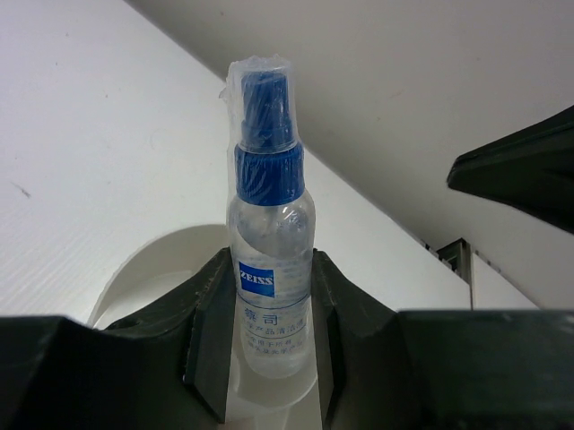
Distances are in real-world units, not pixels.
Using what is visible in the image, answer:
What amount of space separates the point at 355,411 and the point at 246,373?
0.342ft

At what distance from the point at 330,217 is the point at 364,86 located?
0.185m

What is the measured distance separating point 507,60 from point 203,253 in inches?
16.01

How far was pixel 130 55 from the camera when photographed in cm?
37.8

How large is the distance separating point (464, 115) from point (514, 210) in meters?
0.175

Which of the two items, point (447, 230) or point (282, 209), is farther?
point (447, 230)

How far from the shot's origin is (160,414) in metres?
0.065

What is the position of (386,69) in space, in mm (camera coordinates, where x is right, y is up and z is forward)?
(122, 186, 444)

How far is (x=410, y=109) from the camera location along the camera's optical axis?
46.5cm

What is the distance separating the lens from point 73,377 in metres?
0.041

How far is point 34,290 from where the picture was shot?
0.724 feet

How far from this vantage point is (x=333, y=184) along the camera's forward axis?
0.464 m

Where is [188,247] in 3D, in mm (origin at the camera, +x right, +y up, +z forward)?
(-61, -19, 209)

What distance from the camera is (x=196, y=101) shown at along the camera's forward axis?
400 mm

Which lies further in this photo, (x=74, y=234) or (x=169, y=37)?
(x=169, y=37)

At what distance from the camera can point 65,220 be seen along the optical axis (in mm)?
253

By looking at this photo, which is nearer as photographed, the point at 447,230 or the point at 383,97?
the point at 383,97
